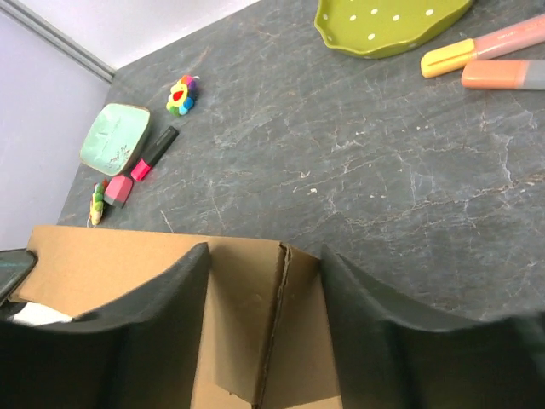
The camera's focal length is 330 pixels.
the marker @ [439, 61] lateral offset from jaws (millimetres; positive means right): 160
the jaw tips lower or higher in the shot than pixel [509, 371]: higher
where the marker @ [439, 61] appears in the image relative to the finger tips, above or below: above
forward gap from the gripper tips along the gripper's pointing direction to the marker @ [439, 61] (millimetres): 218
